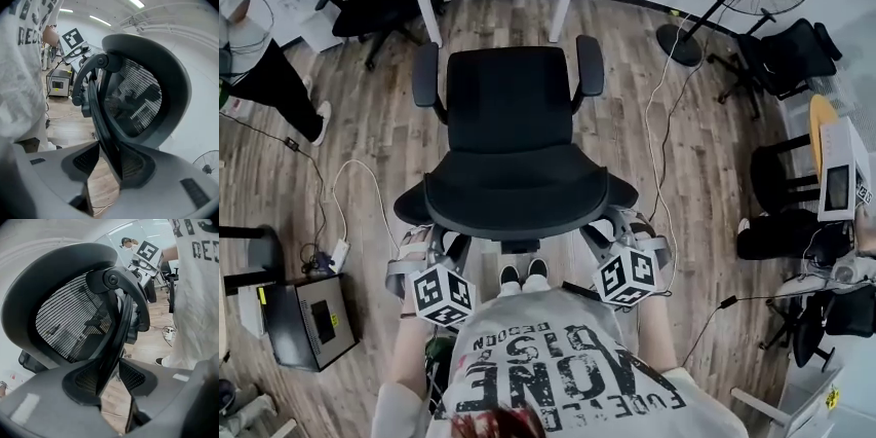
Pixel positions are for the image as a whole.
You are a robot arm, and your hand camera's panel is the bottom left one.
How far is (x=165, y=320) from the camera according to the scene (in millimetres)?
1017

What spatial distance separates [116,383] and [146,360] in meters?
0.549

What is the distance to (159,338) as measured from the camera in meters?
0.899

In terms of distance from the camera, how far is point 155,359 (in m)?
0.764

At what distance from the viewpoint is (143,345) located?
0.975 meters

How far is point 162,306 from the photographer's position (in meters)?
1.240

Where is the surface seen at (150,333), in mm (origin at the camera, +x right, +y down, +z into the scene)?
(731, 91, 1036)

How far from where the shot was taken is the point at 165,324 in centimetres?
97.2

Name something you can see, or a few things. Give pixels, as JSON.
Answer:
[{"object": "black frame strut", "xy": [113, 347]}]

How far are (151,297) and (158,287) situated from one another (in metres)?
1.163

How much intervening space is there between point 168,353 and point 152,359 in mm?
263

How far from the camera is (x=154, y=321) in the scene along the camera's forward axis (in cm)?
113.9

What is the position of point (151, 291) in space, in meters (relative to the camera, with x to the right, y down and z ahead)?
(1.034, -0.911, 1.276)

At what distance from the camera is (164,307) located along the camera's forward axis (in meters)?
1.187
